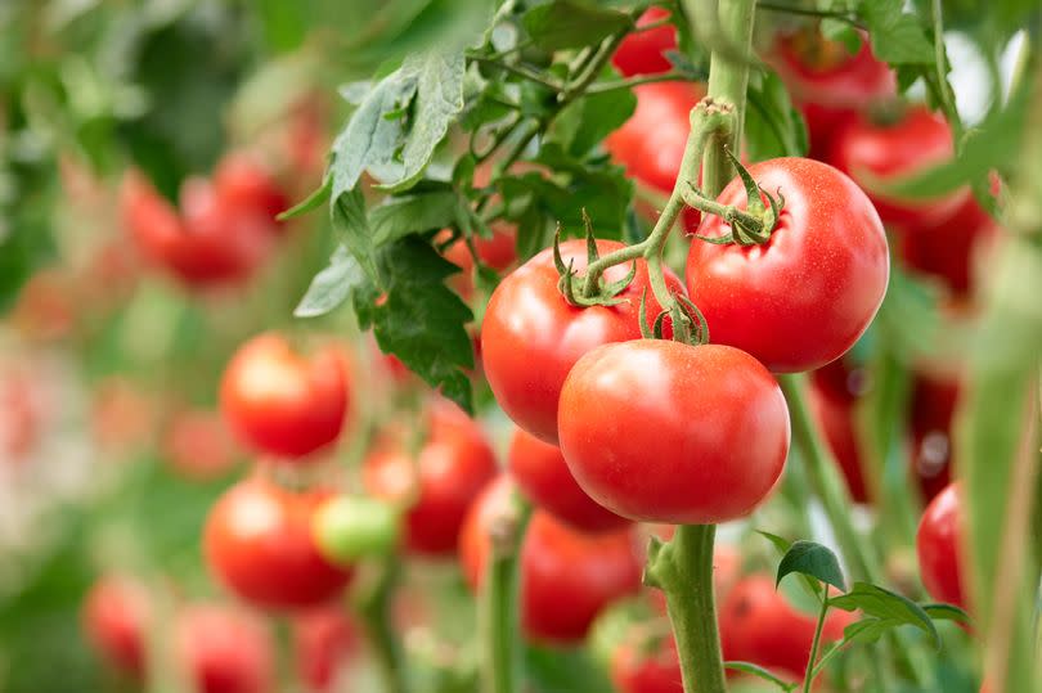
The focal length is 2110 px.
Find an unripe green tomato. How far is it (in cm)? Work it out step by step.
Location: (355, 529)
Opposite edges: (311, 532), (400, 523)
Size in pixels = sqrt((400 - 311)^2 + (532 - 523)^2) = 89 px
True size ≈ 5.0 cm
Distance from the camera = focal length * true size / size in pixels = 2110 * 5.0 / 89 = 118.5 cm
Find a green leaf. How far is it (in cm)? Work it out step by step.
Location: (421, 316)
Opposite edges: (389, 244), (467, 410)
Size in pixels = sqrt((467 - 389)^2 + (410 - 244)^2) = 183 px
True size ≈ 6.6 cm
Distance from the camera = focal length * true size / size in pixels = 2110 * 6.6 / 183 = 76.1 cm
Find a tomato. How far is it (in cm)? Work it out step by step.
Location: (673, 430)
Opposite edges: (560, 412), (786, 448)
Size in pixels = sqrt((786 - 560)^2 + (448 - 412)^2) = 229 px
True size ≈ 6.8 cm
Distance from the camera = focal length * true size / size in pixels = 2110 * 6.8 / 229 = 62.7 cm
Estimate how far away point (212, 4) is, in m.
1.358
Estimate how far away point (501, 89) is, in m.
0.752
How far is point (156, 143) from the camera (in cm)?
131.4
